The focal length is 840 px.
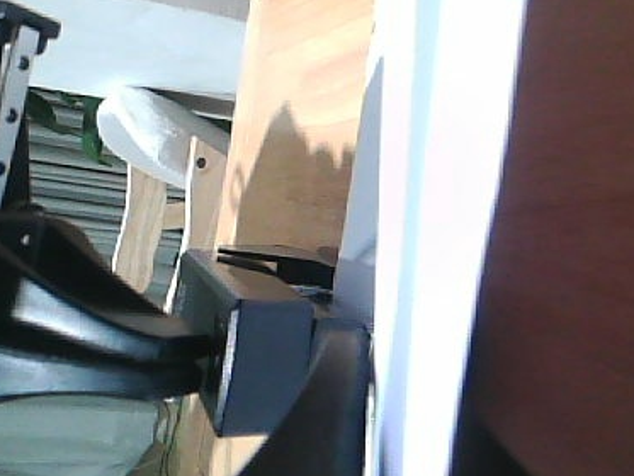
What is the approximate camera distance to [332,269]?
291 mm

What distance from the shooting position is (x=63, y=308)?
0.193m

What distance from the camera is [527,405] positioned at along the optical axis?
0.186 meters

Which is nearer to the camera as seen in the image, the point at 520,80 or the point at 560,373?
the point at 560,373

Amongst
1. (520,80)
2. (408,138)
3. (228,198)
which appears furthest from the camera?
(228,198)

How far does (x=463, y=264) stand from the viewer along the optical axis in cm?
7.4

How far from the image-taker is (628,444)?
155 millimetres

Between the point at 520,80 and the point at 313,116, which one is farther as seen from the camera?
the point at 313,116

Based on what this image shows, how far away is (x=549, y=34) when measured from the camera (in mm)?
190

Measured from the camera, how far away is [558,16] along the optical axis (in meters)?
0.188

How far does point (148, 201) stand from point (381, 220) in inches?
47.06

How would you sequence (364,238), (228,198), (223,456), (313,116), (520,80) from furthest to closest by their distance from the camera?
(228,198) > (223,456) > (313,116) > (364,238) > (520,80)

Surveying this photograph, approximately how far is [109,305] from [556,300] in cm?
11.0

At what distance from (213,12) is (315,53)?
18.3cm

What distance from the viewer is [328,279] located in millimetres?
290

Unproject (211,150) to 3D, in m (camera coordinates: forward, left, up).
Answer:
(0.881, 0.109, 0.092)

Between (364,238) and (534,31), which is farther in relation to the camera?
(364,238)

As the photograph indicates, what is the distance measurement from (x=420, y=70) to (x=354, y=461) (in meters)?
0.039

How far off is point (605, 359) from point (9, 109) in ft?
0.546

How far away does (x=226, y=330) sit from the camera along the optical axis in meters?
0.184

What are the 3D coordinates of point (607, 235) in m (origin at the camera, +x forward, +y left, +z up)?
(0.166, -0.058, 0.000)

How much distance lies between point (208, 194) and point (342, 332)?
2.550 ft

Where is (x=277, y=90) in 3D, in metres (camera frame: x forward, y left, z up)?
(0.397, 0.018, 0.070)
